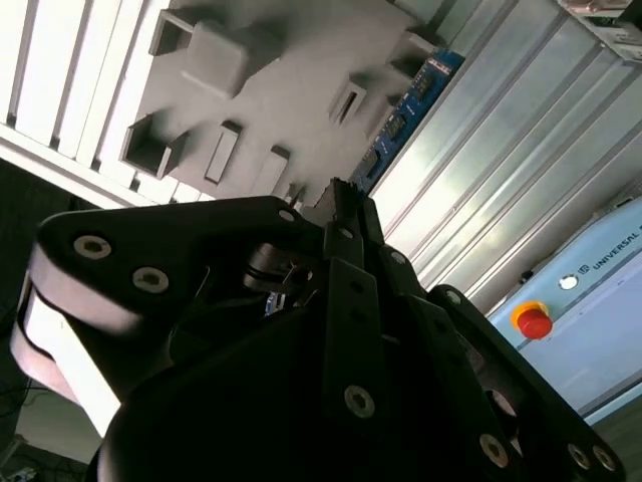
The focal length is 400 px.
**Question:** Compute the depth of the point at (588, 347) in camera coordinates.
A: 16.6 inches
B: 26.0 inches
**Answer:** A

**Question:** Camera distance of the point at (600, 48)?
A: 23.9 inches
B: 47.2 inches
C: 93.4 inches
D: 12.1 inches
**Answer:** D

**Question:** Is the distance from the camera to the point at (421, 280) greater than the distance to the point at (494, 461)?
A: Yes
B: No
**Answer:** A

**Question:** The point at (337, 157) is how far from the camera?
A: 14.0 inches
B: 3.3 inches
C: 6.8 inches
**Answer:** A

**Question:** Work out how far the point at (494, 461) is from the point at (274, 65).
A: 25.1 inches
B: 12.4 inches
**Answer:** B

